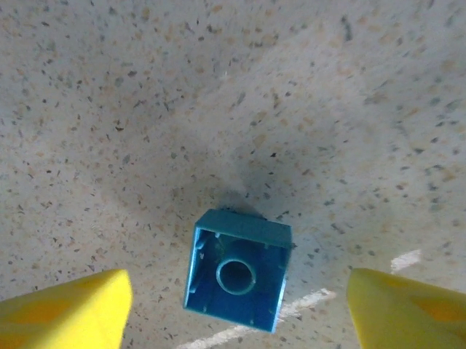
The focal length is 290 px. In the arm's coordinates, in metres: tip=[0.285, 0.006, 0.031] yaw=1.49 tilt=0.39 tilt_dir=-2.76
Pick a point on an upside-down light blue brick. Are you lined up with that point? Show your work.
Upside-down light blue brick: at (236, 279)
Spot straight below the gripper: (239, 279)
Error right in the image ~ -0.002 m
Error up in the image ~ -0.002 m
Image right, in the arm's axes = (cos(yaw), sin(yaw)) = (cos(1.49), sin(1.49)) = (0.081, 0.997)
Image up, in the arm's axes = (-sin(yaw), cos(yaw)) = (-0.997, 0.081)
Move = error right * image right + error up * image up = -0.002 * (0.081, 0.997) + (-0.002) * (-0.997, 0.081) = (0.002, -0.002) m
Goal = tip + move = (0.285, 0.006) + (0.002, -0.002) = (0.287, 0.004) m
Length of the move = sqrt(0.002**2 + (-0.002)**2) = 0.003 m
Lined up (within 0.02 m)? 0.003 < 0.02, so yes
